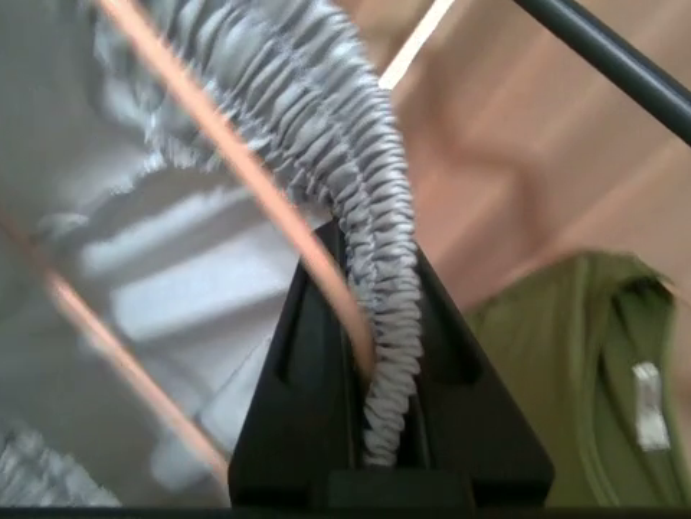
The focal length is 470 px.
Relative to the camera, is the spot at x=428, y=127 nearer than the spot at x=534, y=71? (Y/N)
N

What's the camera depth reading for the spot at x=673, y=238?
46.8 centimetres

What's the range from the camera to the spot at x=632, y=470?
31.7 centimetres

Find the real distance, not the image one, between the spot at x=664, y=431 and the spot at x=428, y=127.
36.0 centimetres

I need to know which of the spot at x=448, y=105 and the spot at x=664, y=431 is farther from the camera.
the spot at x=448, y=105

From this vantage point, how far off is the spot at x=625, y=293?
40.8 centimetres

